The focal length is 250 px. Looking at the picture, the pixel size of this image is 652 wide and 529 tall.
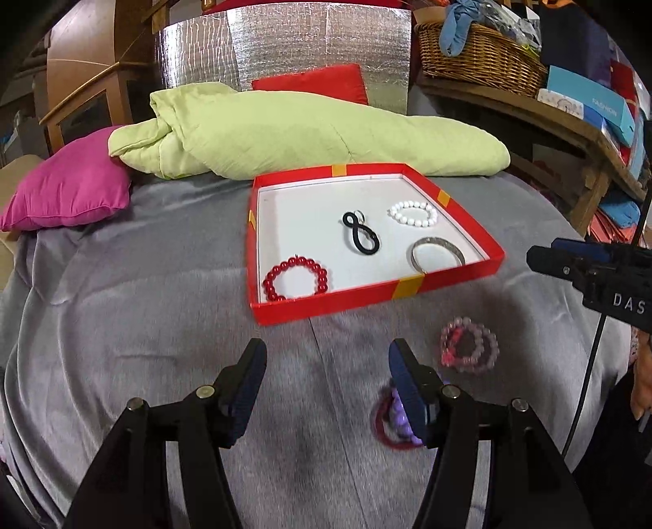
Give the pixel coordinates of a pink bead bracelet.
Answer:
[469, 344]

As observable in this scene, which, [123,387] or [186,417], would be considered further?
[123,387]

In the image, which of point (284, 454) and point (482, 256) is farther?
point (482, 256)

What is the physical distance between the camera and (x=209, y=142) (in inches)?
13.10

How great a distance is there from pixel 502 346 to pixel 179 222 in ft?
1.531

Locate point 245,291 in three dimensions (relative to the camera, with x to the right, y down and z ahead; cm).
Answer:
(-8.0, 1.2, 24.1)

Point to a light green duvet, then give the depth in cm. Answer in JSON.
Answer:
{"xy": [285, 130], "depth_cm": 35.6}

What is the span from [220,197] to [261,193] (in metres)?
0.092

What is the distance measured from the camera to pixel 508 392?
0.495 feet

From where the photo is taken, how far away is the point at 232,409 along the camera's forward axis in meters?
0.070

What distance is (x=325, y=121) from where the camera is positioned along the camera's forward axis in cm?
36.2

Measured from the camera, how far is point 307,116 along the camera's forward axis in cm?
35.4

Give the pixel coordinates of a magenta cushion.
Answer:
(69, 187)

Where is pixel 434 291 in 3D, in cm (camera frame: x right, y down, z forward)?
(10.6, 1.2, 22.9)

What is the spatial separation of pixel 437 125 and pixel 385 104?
0.547m

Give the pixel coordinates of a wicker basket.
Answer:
[477, 53]

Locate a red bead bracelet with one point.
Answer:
[296, 281]

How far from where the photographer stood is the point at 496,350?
17.6 centimetres

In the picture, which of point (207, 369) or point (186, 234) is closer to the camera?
point (207, 369)

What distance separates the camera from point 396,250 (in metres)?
0.268

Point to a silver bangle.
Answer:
(437, 254)

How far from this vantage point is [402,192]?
368 millimetres

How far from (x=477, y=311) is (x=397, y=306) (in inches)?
3.23
